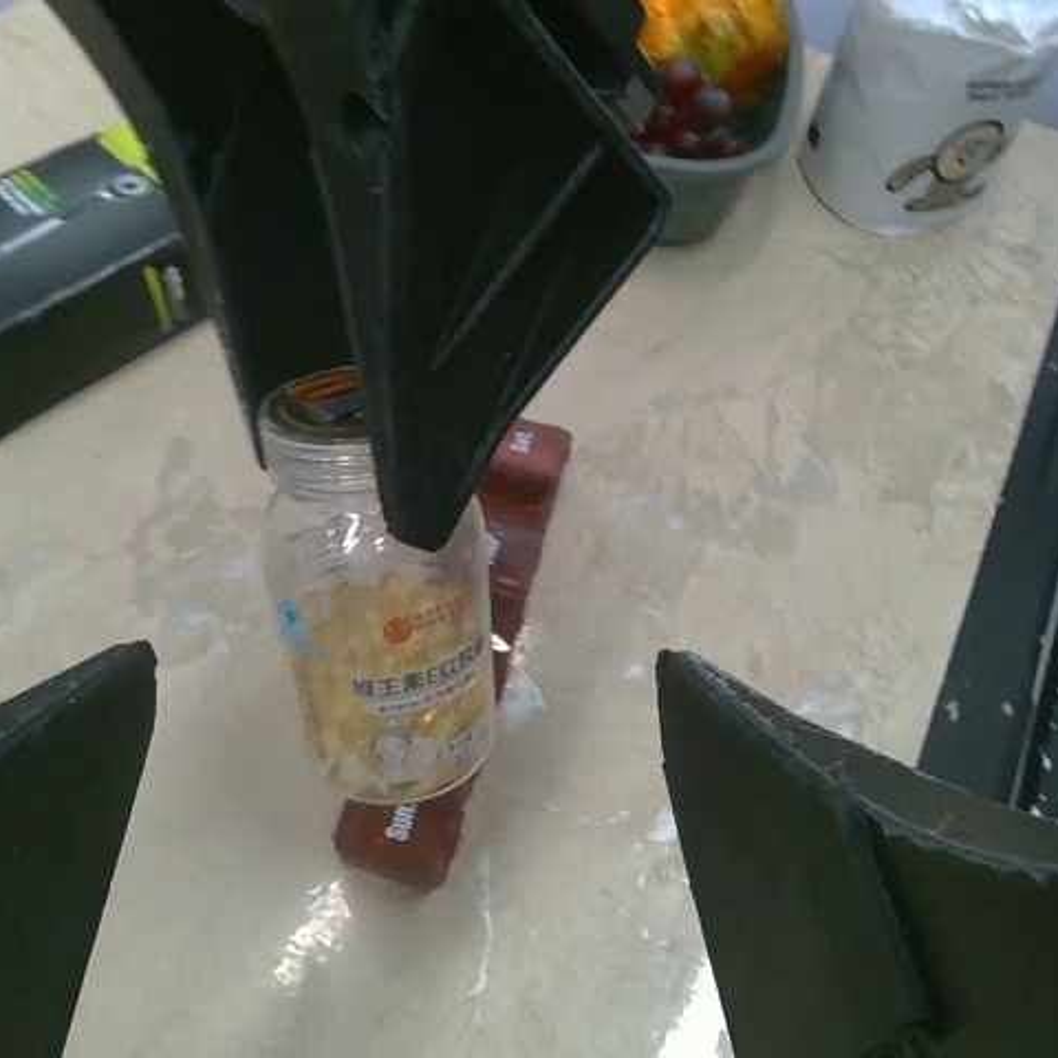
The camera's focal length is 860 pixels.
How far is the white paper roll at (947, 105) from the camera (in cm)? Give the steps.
Real span: about 10.8 cm
Opposite edges: (838, 42), (1010, 141)
Span in pixels = sqrt((1010 - 838)^2 + (141 - 42)^2) = 198 px
Distance from the camera = focal length * real span / span in pixels = 860 * 10.8 / 198 = 46.9 cm
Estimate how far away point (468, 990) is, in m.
0.275
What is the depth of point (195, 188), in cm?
16.2
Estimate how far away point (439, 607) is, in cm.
18.3
